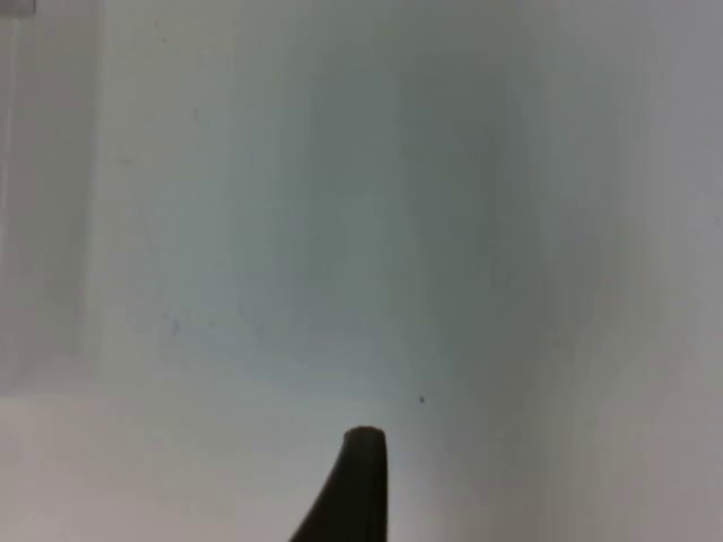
What's the range from the camera to the spot at pixel <214, 265>, in millimetres? Answer in JSON. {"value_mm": 303}
What is the distance between the camera and the spot at pixel <517, 315>, in millimetres? Answer in JSON. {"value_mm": 297}
the depth at the spot at pixel <573, 189>, in millimetres? Answer in JSON. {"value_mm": 298}
